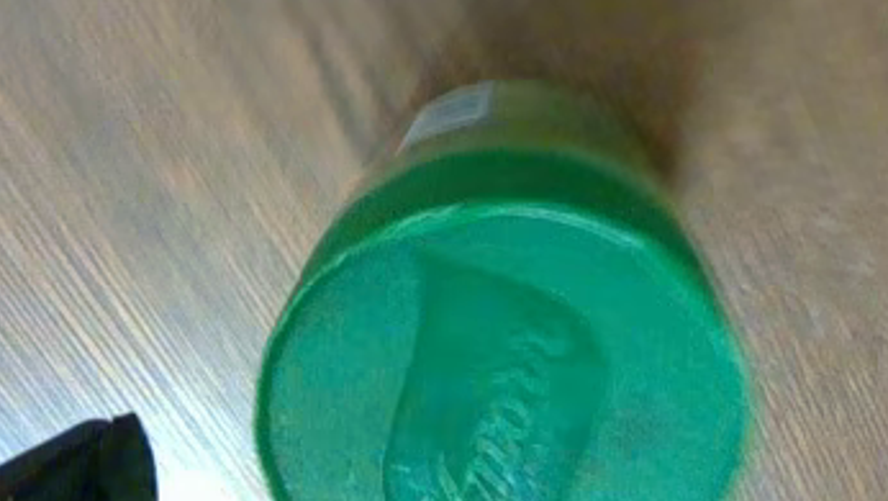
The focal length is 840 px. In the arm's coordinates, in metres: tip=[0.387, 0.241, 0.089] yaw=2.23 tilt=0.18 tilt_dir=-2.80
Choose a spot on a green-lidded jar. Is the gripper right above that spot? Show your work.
Green-lidded jar: pixel (501, 417)
Where the gripper would land: (535, 410)
Error right in the image ≈ -0.004 m
Error up in the image ≈ -0.001 m
Image right, in the arm's axes = (cos(yaw), sin(yaw)) = (cos(2.23), sin(2.23)) = (-0.612, 0.790)
Image up, in the arm's axes = (-sin(yaw), cos(yaw)) = (-0.790, -0.612)
Move = error right × image right + error up × image up = -0.004 × (-0.612, 0.790) + (-0.001) × (-0.790, -0.612) = (0.003, -0.003) m
Target = tip + move = (0.387, 0.241) + (0.003, -0.003) = (0.390, 0.238) m
Distance to move = √(0.003² + (-0.003)²) = 0.004 m
Lined up (within 0.02 m)? 0.004 < 0.02, so yes
